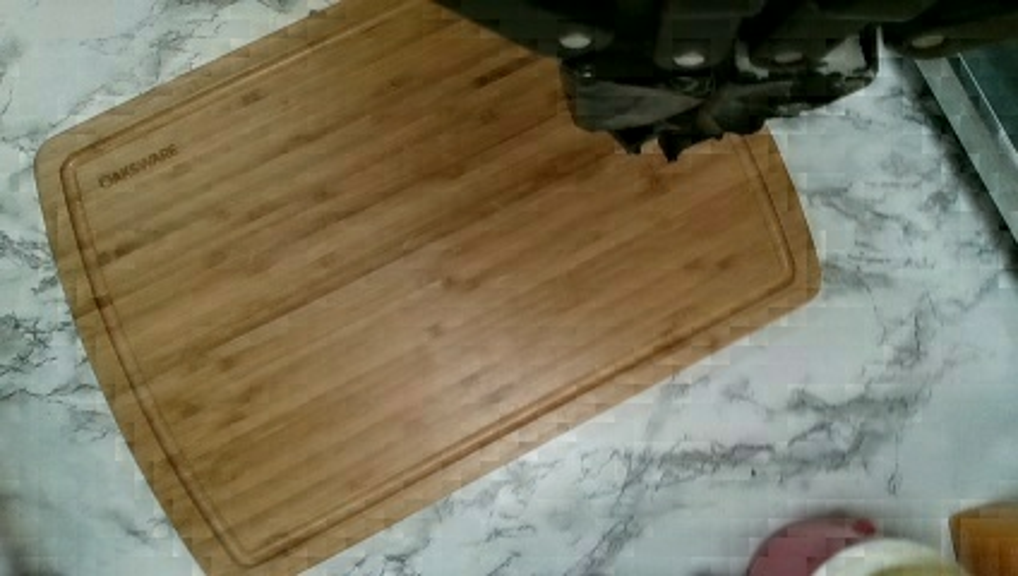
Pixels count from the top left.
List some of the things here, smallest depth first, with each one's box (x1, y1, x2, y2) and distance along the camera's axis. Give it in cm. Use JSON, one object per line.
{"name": "red bowl", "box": [747, 518, 876, 576], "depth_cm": 42.3}
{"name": "wooden cutting board", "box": [36, 0, 819, 574], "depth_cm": 44.1}

